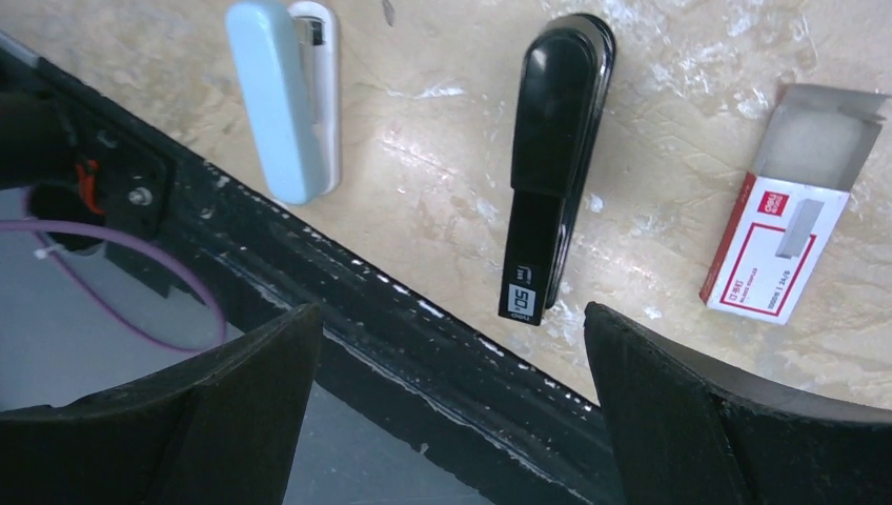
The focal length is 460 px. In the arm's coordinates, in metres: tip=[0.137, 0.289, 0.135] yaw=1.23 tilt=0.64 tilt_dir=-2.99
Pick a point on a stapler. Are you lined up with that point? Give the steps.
Stapler: at (571, 53)
Where the gripper would land if lowered vertically: (506, 271)
Gap right in the picture ≈ 0.028 m
Gap up in the picture ≈ 0.093 m
Picture right, in the arm's axes = (cos(yaw), sin(yaw)) = (cos(1.23), sin(1.23)) = (0.334, 0.942)
Picture up, in the arm's axes = (-sin(yaw), cos(yaw)) = (-0.942, 0.334)
Move = gap right * picture right + gap up * picture up = 0.028 * (0.334, 0.942) + 0.093 * (-0.942, 0.334) = (-0.078, 0.057) m
Target = tip + move = (0.137, 0.289) + (-0.078, 0.057) = (0.059, 0.346) m
Length of the move = sqrt((-0.078)^2 + 0.057^2) = 0.097 m
Lined up (within 0.02 m)? 0.097 >= 0.02, so no
